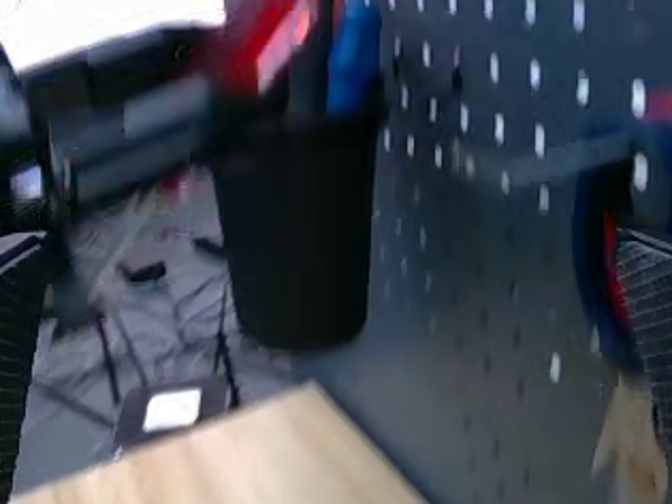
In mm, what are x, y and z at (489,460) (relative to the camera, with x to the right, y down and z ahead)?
(75, 102, 437)

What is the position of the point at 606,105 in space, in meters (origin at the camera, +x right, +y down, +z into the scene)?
(0.082, -0.045, 0.263)

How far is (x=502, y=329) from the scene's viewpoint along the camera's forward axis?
1.249ft

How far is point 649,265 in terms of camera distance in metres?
0.105

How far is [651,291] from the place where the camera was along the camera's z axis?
105 mm

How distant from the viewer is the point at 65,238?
216 millimetres

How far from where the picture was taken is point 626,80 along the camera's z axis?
25.3 cm

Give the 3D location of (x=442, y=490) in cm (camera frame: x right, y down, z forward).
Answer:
(5.9, 13.5, 50.4)

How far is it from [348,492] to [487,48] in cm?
31.5

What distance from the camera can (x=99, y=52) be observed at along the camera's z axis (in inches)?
10.25

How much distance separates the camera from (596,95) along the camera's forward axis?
26.7cm

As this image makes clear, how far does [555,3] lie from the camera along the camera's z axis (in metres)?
0.272

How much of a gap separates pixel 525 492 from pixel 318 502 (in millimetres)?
157

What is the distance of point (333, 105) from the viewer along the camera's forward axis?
33.0 centimetres
